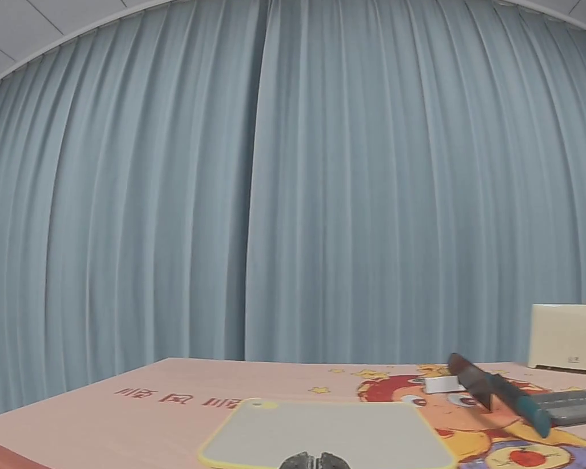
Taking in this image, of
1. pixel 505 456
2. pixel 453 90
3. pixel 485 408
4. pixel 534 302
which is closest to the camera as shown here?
pixel 505 456

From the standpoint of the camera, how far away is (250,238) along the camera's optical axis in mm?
1224

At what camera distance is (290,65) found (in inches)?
57.25

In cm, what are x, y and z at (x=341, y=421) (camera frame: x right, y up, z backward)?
(5.9, -22.8, -31.5)

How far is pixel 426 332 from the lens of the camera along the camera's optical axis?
1.090m

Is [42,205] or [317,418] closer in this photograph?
[317,418]

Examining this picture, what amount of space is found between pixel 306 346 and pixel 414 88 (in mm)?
1280

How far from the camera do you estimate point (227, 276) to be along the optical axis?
1.201 metres

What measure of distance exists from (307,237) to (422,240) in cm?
47.5

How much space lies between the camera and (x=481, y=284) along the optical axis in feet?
3.603

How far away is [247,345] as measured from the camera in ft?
3.644

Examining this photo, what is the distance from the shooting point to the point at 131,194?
1380mm

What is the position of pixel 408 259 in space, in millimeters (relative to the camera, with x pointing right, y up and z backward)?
(469, -90, -1163)

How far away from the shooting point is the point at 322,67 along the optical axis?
1423 millimetres

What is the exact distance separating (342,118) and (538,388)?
125.1cm

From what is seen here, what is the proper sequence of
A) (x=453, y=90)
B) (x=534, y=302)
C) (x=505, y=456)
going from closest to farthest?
(x=505, y=456), (x=534, y=302), (x=453, y=90)

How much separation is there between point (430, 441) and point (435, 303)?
966 millimetres

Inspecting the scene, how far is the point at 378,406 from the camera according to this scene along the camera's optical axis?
1.187 feet

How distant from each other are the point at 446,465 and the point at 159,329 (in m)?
1.274

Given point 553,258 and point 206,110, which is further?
point 206,110

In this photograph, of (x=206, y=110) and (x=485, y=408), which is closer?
(x=485, y=408)

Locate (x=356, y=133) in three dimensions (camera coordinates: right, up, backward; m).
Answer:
(0.273, 0.452, -1.306)

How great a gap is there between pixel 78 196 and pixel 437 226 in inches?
69.51
